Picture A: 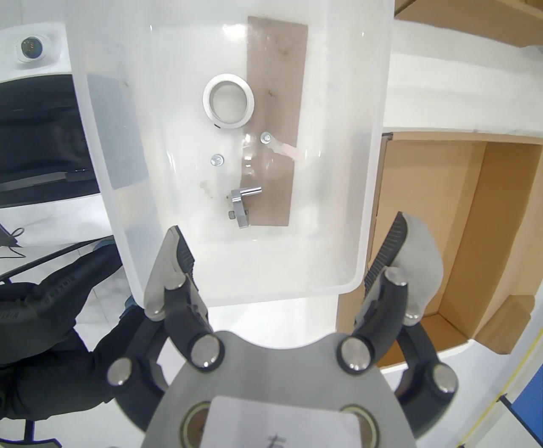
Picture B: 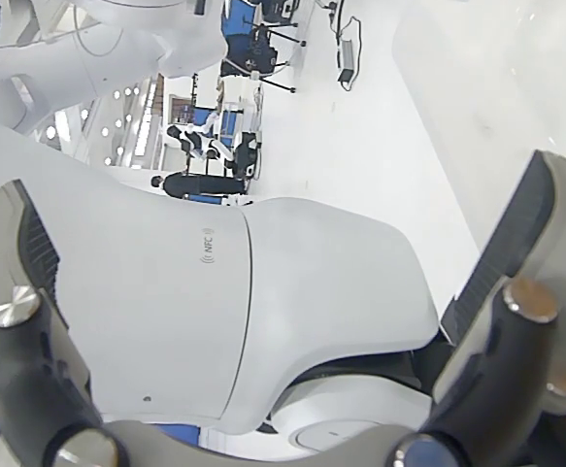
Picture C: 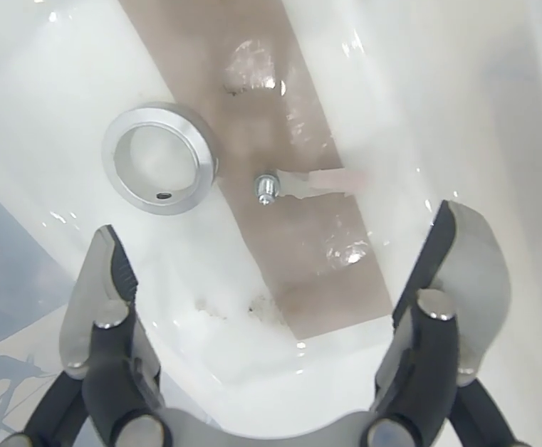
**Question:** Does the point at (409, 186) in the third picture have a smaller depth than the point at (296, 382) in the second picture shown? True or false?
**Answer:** true

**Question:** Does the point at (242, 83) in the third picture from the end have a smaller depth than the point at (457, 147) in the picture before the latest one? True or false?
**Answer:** true

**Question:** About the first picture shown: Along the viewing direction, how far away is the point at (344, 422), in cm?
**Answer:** 4.3 centimetres

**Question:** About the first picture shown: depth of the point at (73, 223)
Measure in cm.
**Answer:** 55.5 centimetres

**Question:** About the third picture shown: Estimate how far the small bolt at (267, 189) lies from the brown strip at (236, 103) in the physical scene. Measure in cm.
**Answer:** 4.1 centimetres

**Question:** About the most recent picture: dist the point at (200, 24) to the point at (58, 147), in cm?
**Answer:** 9.0 centimetres

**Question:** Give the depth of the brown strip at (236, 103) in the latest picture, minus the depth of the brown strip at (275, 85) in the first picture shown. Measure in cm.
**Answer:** -5.9 centimetres

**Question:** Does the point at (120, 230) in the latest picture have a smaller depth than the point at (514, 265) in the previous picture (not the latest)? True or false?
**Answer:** false

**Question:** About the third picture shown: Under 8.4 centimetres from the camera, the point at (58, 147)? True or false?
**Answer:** false

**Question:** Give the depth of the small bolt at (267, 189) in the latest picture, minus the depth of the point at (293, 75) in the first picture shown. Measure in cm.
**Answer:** -4.8 centimetres

